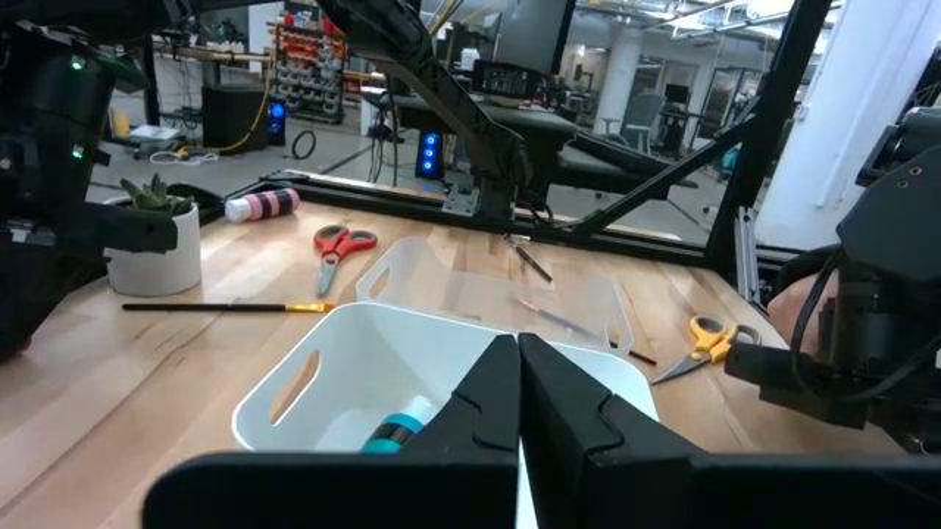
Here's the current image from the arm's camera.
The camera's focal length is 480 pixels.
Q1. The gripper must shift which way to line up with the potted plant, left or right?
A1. left

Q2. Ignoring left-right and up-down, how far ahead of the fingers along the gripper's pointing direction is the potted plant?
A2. 29.4 cm

